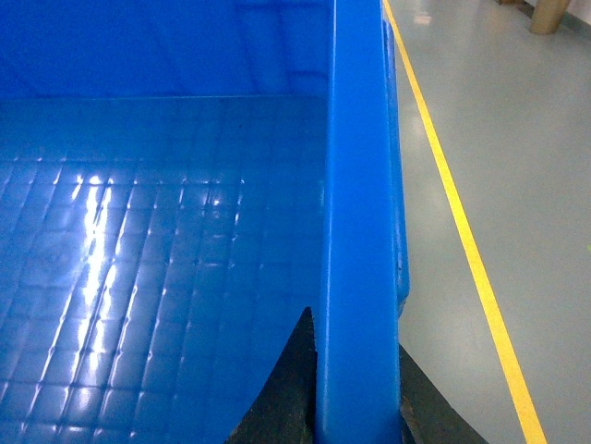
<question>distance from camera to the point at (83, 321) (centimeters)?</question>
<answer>24.5 centimeters.</answer>
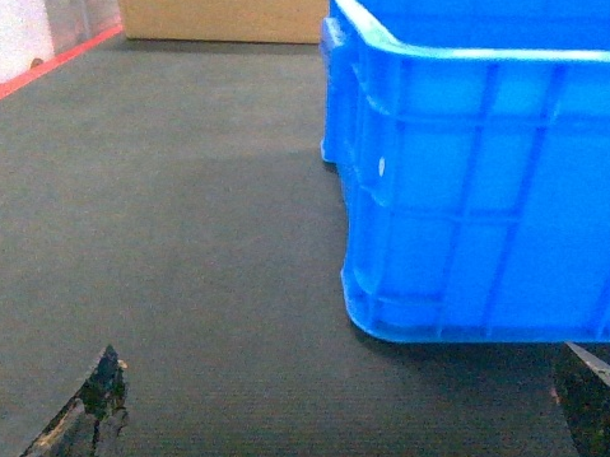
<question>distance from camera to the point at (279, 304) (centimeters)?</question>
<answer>33.6 centimeters.</answer>
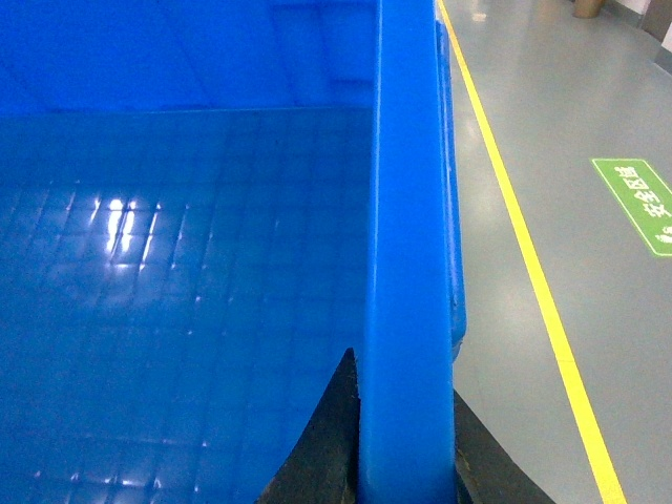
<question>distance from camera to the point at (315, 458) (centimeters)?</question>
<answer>6.5 centimeters.</answer>
